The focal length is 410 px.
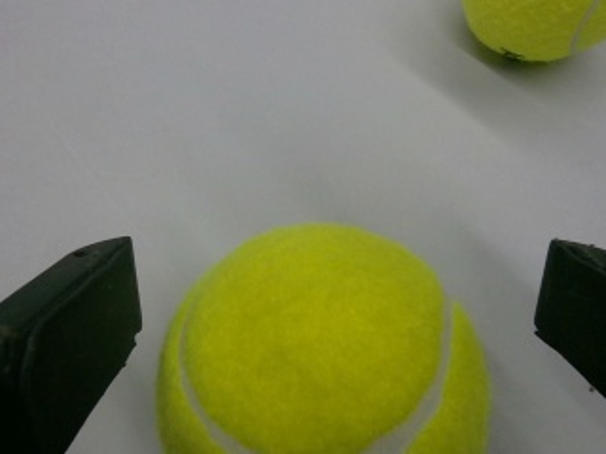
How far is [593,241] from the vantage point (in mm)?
143

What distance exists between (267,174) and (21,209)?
0.09 m

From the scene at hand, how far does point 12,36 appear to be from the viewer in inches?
6.98

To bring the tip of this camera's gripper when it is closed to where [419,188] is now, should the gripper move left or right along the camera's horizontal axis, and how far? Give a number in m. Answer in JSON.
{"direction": "right", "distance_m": 0.034}

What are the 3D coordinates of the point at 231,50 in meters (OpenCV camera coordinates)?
(-0.031, -0.076, 0.177)

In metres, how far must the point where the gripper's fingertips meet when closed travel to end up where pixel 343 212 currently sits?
0.04

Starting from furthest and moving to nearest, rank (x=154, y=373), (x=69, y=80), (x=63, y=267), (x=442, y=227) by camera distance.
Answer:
(x=69, y=80), (x=442, y=227), (x=154, y=373), (x=63, y=267)

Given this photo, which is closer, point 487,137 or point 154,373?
point 154,373

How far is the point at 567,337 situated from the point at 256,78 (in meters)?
0.14

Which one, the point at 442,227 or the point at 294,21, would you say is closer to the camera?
the point at 442,227

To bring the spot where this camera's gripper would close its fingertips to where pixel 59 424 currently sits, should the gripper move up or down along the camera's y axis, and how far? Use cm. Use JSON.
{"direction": "down", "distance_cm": 2.2}

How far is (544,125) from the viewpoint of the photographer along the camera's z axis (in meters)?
0.16

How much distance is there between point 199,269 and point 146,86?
8.4 centimetres

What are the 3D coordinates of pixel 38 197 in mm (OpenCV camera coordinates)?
(-94, -10, 145)

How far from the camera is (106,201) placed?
145 millimetres

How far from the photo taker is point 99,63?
172mm

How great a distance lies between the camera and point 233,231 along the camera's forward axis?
0.14 meters

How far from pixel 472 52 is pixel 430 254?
10.0cm

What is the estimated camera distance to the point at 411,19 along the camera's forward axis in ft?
0.61

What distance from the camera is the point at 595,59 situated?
0.18 metres

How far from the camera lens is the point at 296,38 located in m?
0.18

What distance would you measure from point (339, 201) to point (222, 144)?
0.05m

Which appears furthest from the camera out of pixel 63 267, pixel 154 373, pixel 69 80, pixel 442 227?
pixel 69 80

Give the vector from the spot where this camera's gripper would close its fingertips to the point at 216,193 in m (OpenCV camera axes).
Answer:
(-0.039, -0.018, 0.035)

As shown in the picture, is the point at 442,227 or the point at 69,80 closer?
the point at 442,227

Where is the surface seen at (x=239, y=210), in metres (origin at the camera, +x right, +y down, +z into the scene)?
(-0.022, -0.006, 0.145)

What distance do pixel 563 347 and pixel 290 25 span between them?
163mm
